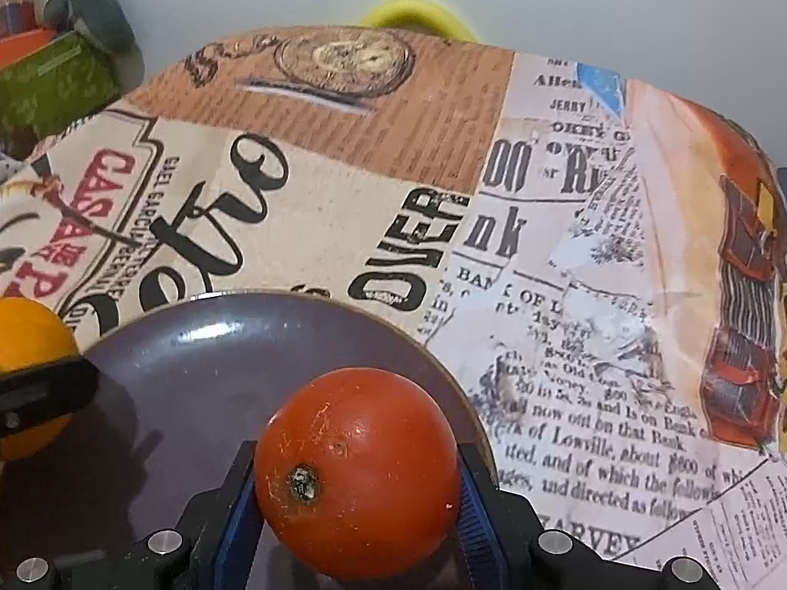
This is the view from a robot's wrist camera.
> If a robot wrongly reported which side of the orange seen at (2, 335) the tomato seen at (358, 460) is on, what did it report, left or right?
left
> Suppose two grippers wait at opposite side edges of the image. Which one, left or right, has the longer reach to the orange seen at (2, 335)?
right
